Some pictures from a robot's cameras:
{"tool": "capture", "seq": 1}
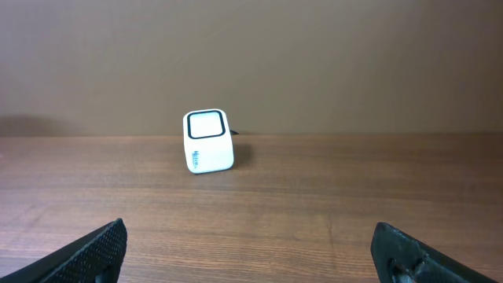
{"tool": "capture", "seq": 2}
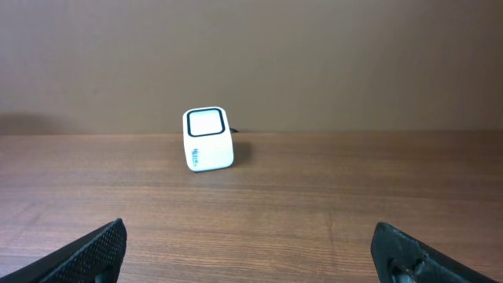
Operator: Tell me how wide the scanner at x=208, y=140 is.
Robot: 9.0 centimetres
